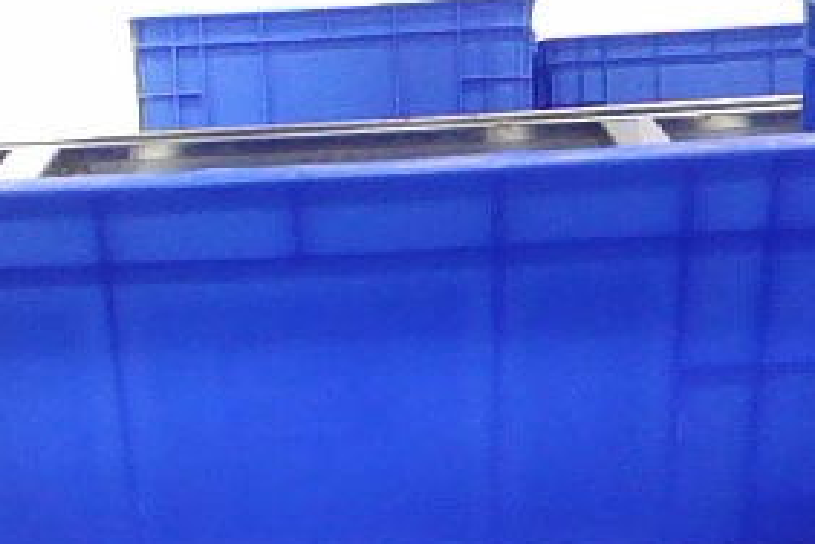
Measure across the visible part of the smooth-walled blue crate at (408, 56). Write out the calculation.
Actual size ≈ 39.7 cm
Edges: (135, 76), (534, 52)
Size in pixels = √((534 - 135)² + (76 - 52)²) = 400 px
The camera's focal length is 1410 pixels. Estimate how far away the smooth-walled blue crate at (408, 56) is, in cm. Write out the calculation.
Depth = focal length · actual size / size in pixels = 1410 · 39.7 / 400 = 139.9 cm
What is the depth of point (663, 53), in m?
1.63
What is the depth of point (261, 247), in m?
0.49
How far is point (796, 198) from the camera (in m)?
0.47
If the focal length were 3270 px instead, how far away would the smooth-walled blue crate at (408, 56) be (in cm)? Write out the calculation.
Depth = focal length · actual size / size in pixels = 3270 · 39.7 / 400 = 324.5 cm
